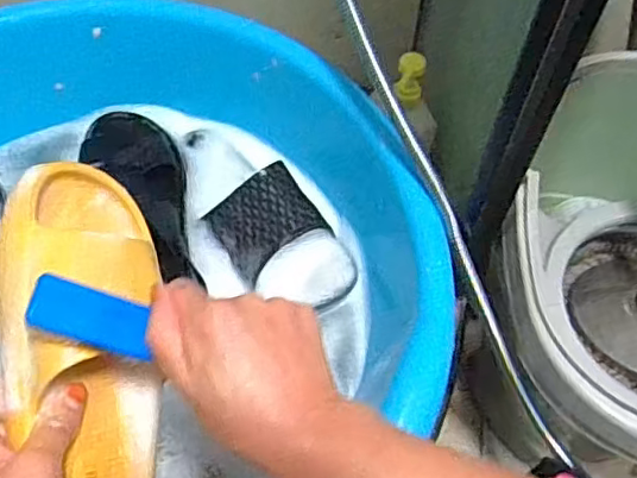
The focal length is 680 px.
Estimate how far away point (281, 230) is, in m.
0.638
